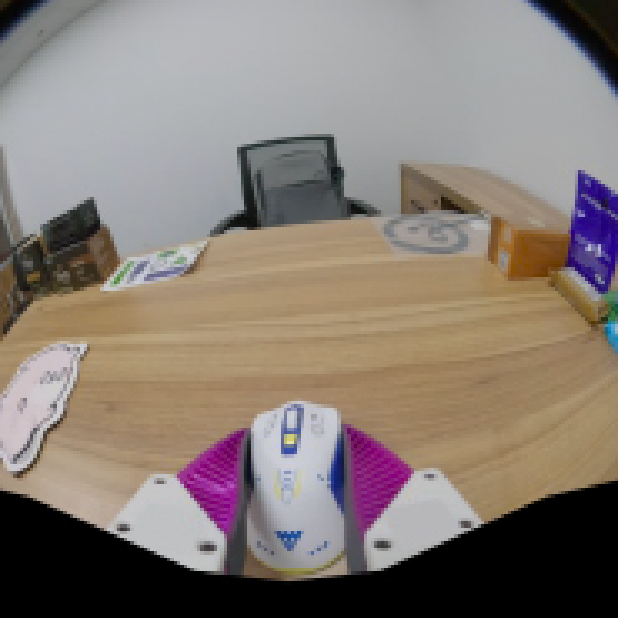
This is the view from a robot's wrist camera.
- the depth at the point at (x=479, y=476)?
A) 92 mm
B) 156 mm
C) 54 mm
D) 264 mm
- B)
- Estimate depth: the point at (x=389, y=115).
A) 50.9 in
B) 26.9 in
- A)
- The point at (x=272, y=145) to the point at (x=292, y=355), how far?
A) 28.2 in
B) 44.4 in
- B)
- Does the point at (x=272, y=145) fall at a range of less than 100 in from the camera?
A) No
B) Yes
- B)
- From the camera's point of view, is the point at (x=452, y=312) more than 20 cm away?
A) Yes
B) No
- A)
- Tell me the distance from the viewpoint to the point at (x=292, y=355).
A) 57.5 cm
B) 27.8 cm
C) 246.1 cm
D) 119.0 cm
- B)
